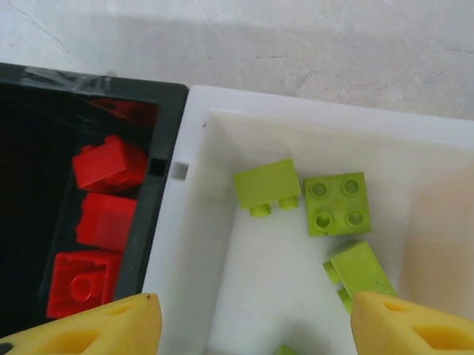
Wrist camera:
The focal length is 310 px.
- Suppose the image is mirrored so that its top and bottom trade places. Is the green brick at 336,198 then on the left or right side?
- Right.
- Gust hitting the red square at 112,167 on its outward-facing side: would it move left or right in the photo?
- Right.
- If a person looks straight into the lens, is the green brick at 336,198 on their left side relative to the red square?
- Yes.
